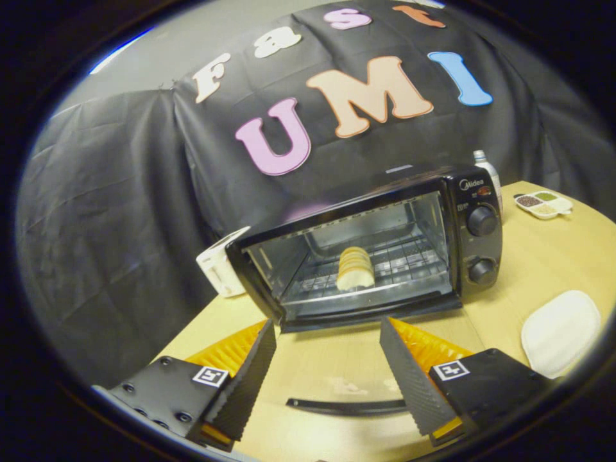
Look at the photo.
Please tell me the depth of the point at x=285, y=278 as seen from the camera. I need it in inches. The camera is 13.6 inches from the point at x=285, y=278.
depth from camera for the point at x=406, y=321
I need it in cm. 26.4 centimetres, roughly.
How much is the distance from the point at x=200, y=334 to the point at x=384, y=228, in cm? approx 55.7 centimetres
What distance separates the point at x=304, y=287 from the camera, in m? About 0.352 metres from the camera.
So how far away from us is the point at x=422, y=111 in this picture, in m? Roughly 0.500 metres.
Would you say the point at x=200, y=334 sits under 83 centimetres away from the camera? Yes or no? yes
